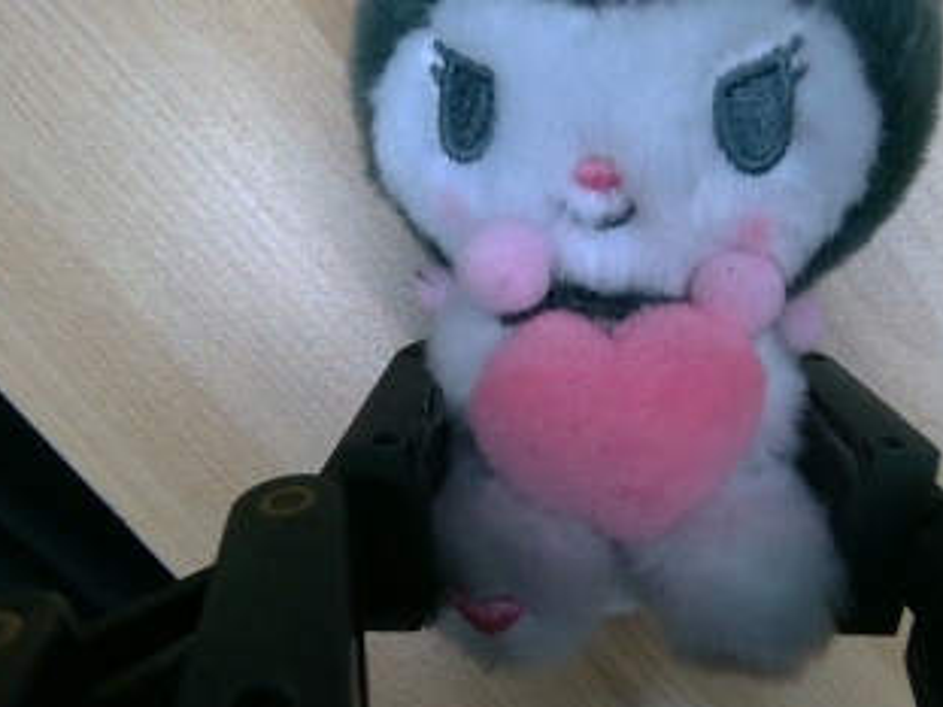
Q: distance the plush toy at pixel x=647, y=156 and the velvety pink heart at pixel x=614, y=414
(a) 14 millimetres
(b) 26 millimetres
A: b
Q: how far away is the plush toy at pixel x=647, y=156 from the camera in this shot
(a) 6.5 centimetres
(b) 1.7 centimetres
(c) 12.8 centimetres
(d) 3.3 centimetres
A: a
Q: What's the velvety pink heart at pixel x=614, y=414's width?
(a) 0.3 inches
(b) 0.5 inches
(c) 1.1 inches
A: c
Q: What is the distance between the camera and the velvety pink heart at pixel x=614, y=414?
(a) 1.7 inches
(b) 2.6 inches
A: b
